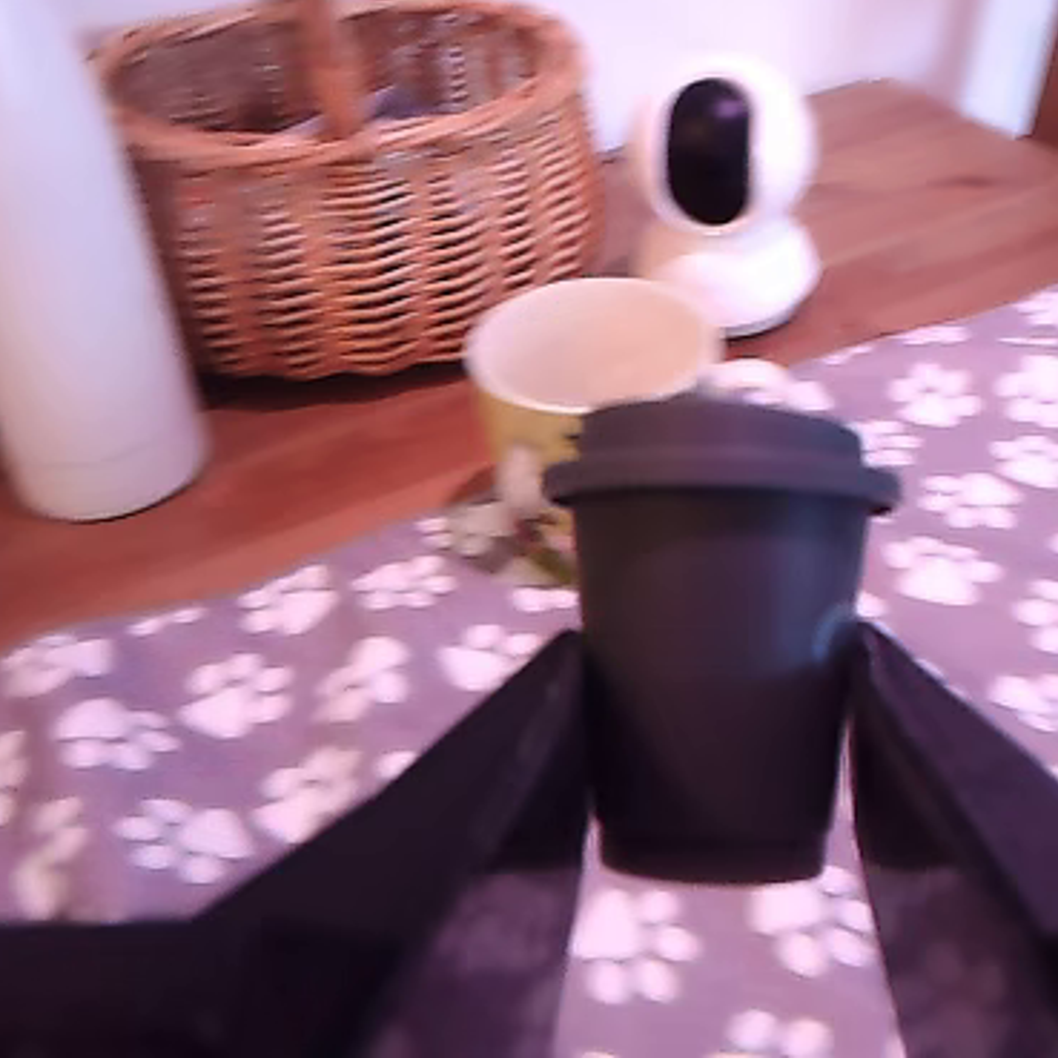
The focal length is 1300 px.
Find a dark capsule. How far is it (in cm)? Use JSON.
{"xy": [715, 632], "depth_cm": 11.3}
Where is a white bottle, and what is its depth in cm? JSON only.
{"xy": [7, 170], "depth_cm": 39.4}
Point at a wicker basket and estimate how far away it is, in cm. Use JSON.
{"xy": [351, 170], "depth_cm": 48.9}
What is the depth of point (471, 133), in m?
0.506
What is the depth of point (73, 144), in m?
0.406
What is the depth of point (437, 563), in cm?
44.4
